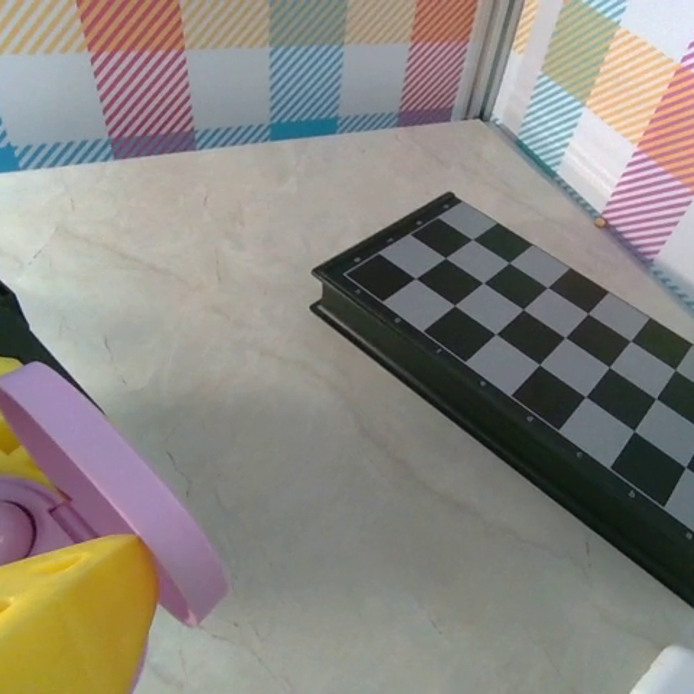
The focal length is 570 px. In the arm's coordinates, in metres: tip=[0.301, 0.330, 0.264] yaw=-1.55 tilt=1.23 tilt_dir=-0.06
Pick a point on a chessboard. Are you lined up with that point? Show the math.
Chessboard: at (571, 376)
Spot straight below the gripper: below the picture
Error right in the picture ≈ 0.151 m
Error up in the picture ≈ 0.232 m
Picture right, in the arm's axes = (cos(yaw), sin(yaw)) = (cos(-1.55), sin(-1.55)) = (0.021, -1.000)
Picture up, in the arm's axes = (-sin(yaw), cos(yaw)) = (1.000, 0.021)
Move = error right · picture right + error up · picture up = 0.151 · (0.021, -1.000) + 0.232 · (1.000, 0.021) = (0.235, -0.146) m
Target = tip + move = (0.301, 0.330) + (0.235, -0.146) = (0.536, 0.184) m
Length of the move = √(0.235² + (-0.146)²) = 0.277 m
Lined up (within 0.02 m)? 0.277 ≥ 0.02, so no
